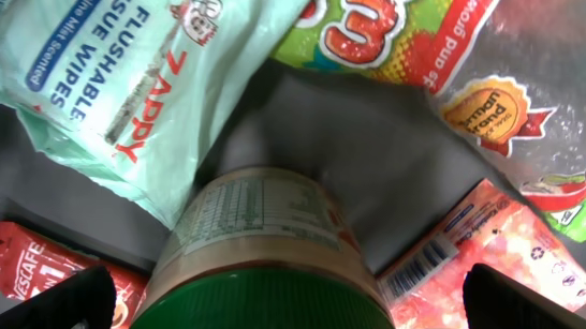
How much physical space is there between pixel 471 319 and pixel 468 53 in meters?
0.069

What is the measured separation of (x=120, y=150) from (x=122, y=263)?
0.068 metres

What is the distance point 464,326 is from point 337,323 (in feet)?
0.293

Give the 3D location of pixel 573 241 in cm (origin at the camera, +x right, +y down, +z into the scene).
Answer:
(11.2, 3.1, 13.7)

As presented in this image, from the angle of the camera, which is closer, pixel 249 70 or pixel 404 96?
pixel 249 70

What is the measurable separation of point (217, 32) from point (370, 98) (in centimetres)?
5.9

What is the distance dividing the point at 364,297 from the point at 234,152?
0.229ft

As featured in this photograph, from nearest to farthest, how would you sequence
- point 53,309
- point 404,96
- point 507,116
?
point 53,309, point 507,116, point 404,96

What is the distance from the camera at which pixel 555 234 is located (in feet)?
0.433

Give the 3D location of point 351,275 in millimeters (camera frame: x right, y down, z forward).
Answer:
(13, 25, 80)

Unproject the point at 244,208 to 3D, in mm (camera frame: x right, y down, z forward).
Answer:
(-13, 12, 96)

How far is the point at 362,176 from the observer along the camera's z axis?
0.431 feet

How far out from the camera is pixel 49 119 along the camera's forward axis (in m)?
0.092

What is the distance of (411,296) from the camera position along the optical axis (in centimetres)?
12.9

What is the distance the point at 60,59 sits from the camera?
0.282 ft

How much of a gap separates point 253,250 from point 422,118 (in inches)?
3.15

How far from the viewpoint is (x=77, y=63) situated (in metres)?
0.086

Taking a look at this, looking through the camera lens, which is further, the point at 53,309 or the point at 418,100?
the point at 418,100

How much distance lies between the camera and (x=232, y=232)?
0.086 meters

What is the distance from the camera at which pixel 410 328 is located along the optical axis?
131 mm

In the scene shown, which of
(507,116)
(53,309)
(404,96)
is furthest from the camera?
(404,96)

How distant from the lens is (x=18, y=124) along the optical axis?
116 mm

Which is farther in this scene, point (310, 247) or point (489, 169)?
point (489, 169)
